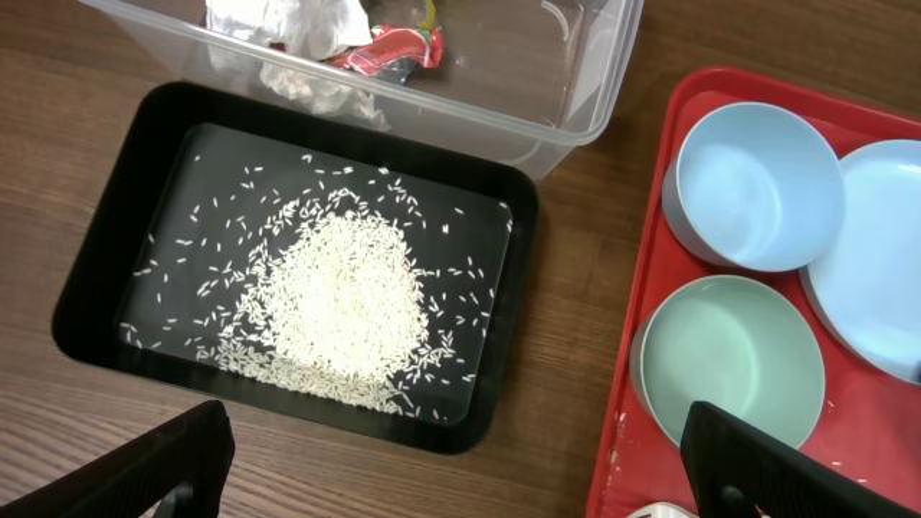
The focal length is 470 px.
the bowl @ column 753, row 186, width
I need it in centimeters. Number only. 12.4
